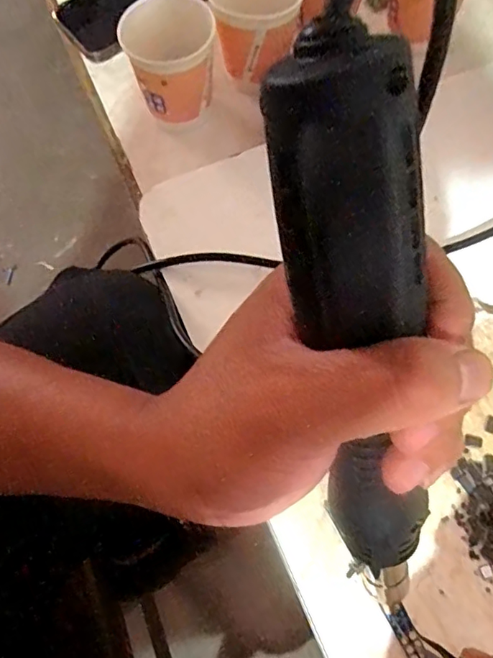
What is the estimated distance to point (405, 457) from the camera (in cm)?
16.3

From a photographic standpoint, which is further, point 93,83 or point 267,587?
point 267,587

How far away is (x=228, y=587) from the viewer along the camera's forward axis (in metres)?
0.877

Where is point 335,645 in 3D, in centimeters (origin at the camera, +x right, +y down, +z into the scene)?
(4.9, 17.3, 26.9)

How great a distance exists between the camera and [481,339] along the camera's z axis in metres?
0.342

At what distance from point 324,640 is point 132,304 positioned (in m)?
0.247

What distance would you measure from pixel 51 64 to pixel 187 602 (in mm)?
1273

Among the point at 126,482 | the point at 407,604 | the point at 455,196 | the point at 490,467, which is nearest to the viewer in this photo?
the point at 126,482

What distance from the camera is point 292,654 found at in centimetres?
84.2

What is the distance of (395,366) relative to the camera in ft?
0.430

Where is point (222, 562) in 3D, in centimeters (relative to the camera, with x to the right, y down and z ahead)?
(-4.3, 41.6, 88.2)

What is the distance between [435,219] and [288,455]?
305 mm

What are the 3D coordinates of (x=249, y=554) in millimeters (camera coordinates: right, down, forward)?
(5, 402, 884)

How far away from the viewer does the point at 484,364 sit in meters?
0.147

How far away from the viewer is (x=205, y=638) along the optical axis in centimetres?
86.0

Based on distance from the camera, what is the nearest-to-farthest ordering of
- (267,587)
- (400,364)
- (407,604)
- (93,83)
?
1. (400,364)
2. (407,604)
3. (93,83)
4. (267,587)

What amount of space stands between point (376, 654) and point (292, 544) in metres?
0.072

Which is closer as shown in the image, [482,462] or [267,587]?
[482,462]

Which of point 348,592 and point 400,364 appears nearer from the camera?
point 400,364

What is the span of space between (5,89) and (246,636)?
1386 millimetres

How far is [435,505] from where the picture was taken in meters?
0.300

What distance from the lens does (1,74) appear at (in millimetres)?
1343

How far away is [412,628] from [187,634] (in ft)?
2.375
